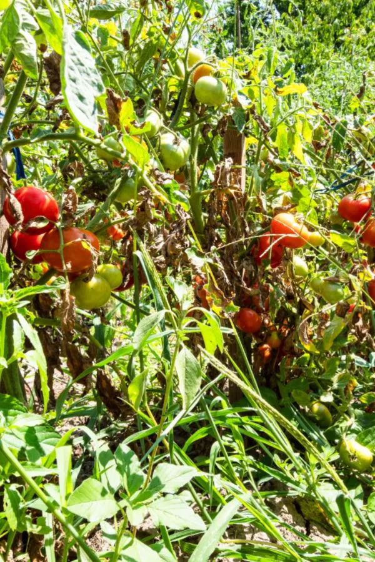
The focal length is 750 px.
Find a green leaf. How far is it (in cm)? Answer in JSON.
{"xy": [80, 78], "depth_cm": 61.4}
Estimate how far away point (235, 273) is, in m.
1.19
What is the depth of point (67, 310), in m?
0.91
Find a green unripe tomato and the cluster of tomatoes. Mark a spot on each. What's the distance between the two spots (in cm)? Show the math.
Green unripe tomato: at (90, 292), depth ~ 98.3 cm
Cluster of tomatoes: at (61, 246), depth ~ 91.7 cm
Offset across the image ~ 6.3 cm
Depth offset = 98.3 - 91.7 = 6.6 cm
Straight-line distance = sqrt(offset across the image**2 + depth offset**2) = sqrt(6.3**2 + 6.6**2) = 9.1 cm
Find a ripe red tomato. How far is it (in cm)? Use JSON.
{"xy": [70, 248], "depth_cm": 94.3}
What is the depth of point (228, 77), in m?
1.23
